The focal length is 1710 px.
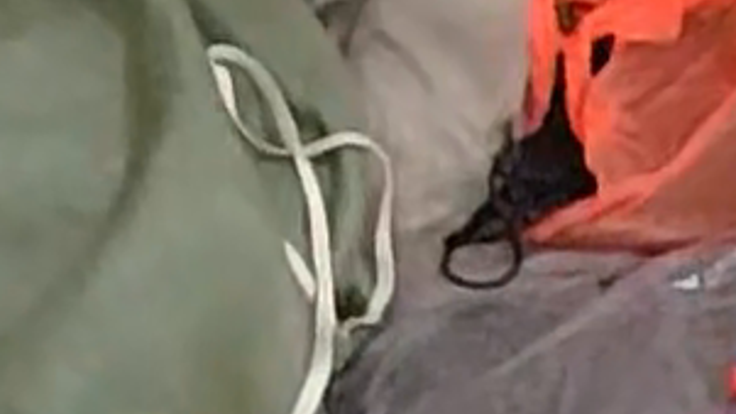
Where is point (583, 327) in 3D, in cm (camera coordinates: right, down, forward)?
(10.1, 5.6, 79.9)

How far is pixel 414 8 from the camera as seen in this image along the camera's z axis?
36.72 inches

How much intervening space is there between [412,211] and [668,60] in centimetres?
16.7

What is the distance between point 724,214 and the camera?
87.7 cm

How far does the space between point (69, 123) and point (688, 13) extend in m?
0.34

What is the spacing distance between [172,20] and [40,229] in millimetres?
129

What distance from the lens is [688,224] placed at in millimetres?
874

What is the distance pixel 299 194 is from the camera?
836 mm

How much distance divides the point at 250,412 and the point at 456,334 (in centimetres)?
12.1

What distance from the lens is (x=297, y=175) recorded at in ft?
2.79

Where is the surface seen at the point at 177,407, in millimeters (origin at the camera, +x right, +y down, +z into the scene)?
(-85, 90, 767)

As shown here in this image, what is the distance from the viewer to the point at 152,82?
86.7 centimetres

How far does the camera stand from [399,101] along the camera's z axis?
91.1cm

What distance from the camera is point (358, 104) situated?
0.90 meters

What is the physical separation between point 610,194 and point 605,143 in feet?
0.11

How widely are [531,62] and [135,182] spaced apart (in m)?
0.23

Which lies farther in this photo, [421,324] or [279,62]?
[279,62]

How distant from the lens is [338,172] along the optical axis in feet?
2.84

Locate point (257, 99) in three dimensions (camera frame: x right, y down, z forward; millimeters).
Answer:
(-57, -56, 885)
